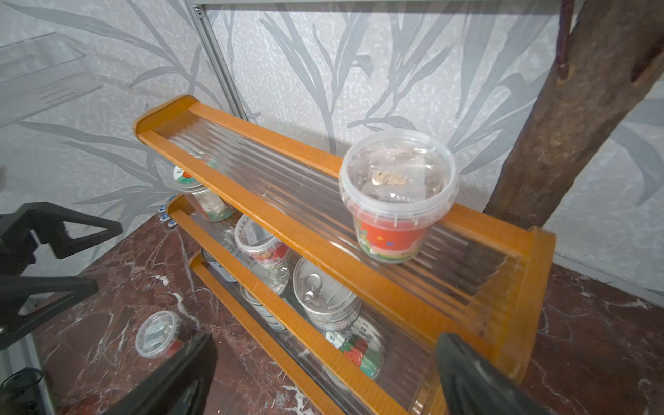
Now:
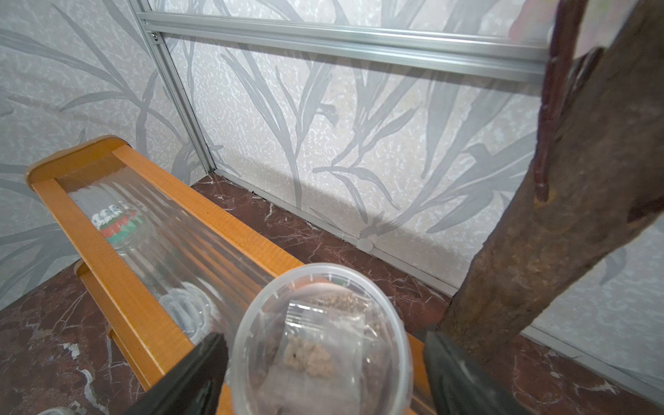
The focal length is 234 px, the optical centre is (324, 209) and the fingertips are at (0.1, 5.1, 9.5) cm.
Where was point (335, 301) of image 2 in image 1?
[401, 155]
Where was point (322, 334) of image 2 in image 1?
[395, 168]
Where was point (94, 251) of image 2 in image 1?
[201, 169]
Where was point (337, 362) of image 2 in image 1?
[408, 178]
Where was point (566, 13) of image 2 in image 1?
out of view
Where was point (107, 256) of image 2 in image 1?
[211, 172]
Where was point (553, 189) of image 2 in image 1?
[571, 66]
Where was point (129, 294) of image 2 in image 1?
[236, 192]
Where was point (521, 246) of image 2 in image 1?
[546, 125]
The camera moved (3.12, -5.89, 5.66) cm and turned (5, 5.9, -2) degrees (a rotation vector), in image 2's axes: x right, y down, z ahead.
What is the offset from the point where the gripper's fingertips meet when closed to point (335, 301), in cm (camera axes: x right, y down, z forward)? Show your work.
Match in image 1: (401, 155)
Lens distortion: small, but non-square pixels can throw off triangulation
Depth by eye ≈ 10.3 cm
Right of the camera ≈ 0.5 cm
Down from the camera ≈ 3.8 cm
From the fingertips = (right, down, depth) - fingertips = (0.5, 3.8, 10.3) - (0.1, 5.1, 9.5) = (0.4, -1.3, 0.8) cm
Between the fingers? maybe
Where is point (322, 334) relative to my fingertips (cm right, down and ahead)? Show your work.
Match in image 1: (395, 168)
Lens distortion: small
With the camera's turn undone = (395, 168) rotated by (-5, -5.9, 2) degrees = (370, 192)
Parallax in y = 192 - 334 = -142 px
Pixels from centre = 192 - 209 = -17 px
Depth = (focal length · move down - pixels from centre · move ahead) / parallax = (234 · (-5.89) - (-17) · 5.66) / (-142) = (-1378.26 - (-96.22)) / (-142) = -1282.04 / (-142) = 9.0 cm
Right of the camera ≈ -0.1 cm
Down from the camera ≈ 4.5 cm
From the fingertips = (right, down, depth) - fingertips = (-0.1, 4.5, 9.0) - (0.1, 5.1, 9.5) = (-0.2, -0.6, -0.5) cm
Between the fingers? yes
